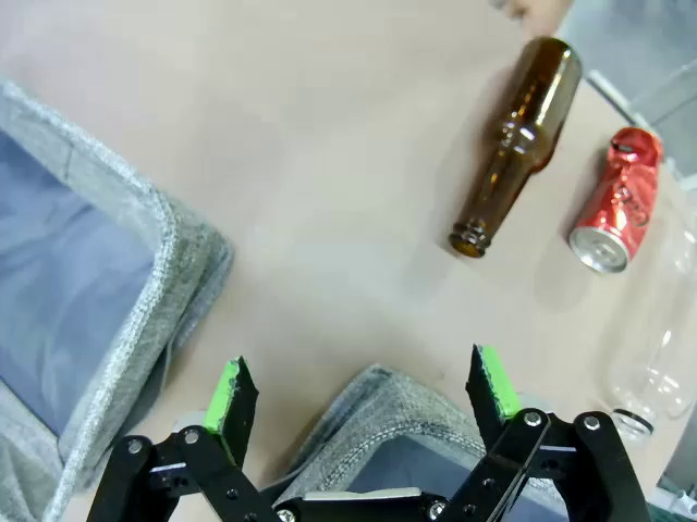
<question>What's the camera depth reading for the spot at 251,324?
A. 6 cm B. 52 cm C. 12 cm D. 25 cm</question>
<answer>D. 25 cm</answer>
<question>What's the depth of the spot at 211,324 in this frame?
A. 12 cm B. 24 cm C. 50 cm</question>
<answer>B. 24 cm</answer>
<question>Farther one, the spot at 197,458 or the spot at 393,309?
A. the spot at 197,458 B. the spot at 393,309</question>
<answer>B. the spot at 393,309</answer>
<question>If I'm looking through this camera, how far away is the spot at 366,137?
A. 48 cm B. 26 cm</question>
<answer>B. 26 cm</answer>
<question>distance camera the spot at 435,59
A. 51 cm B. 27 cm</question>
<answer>B. 27 cm</answer>
